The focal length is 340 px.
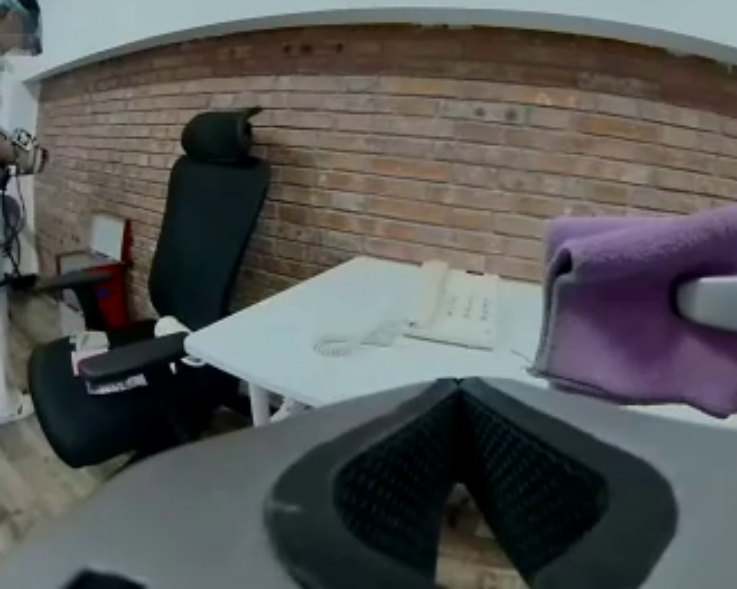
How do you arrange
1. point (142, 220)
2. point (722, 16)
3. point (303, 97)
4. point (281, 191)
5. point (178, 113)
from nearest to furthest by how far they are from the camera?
point (722, 16) < point (303, 97) < point (281, 191) < point (178, 113) < point (142, 220)

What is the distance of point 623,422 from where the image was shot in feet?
0.22

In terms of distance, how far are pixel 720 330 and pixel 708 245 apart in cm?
4.7

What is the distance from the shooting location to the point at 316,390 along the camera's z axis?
0.43 meters

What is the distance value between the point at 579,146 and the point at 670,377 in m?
0.78

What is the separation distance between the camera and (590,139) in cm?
67.2

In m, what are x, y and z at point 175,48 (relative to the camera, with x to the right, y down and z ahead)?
(-0.846, -0.930, 1.110)

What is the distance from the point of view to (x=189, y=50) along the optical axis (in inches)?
42.74

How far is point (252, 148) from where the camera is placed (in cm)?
107.4

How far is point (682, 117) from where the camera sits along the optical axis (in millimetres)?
549

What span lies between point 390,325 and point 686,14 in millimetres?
950

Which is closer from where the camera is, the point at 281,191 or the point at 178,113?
the point at 281,191

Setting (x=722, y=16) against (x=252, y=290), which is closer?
(x=722, y=16)

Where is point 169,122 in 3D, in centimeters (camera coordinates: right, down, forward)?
(-83.6, -63.8, 120.7)

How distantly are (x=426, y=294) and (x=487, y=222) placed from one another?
393 millimetres

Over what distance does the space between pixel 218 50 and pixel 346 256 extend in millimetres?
904

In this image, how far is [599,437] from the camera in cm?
6.3

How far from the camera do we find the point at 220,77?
1.05 meters

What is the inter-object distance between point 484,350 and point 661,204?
65.6cm

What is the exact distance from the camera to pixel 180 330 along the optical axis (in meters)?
1.03

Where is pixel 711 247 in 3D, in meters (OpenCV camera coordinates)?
(0.164, -0.014, 0.112)

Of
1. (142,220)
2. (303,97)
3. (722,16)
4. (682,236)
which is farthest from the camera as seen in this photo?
(142,220)

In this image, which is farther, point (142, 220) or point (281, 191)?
point (142, 220)
